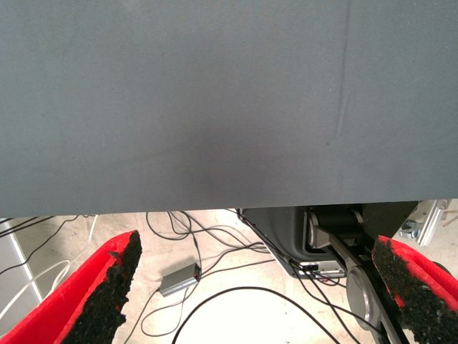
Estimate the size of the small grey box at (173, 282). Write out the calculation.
Physical size ≈ 22.9 cm
Opposite edges: (159, 289), (200, 271)
Apparent size = √((200 − 159)² + (289 − 271)²) = 45 px
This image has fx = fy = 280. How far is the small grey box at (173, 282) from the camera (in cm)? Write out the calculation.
Depth = focal length × physical size / apparent size = 280 × 22.9 / 45 = 142.5 cm
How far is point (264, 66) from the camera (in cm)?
23.8
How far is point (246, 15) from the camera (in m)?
0.223
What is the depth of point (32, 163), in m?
0.266
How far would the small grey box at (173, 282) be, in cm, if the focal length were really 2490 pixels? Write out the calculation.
Depth = focal length × physical size / apparent size = 2490 × 22.9 / 45 = 1267.1 cm
